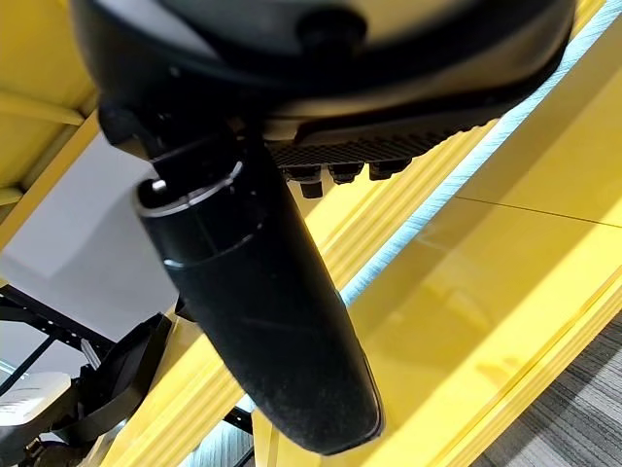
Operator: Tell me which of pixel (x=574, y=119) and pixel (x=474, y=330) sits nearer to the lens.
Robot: pixel (x=474, y=330)
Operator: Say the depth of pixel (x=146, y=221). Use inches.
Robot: 2.1 inches
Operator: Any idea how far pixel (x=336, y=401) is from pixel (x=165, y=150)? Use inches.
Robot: 2.6 inches
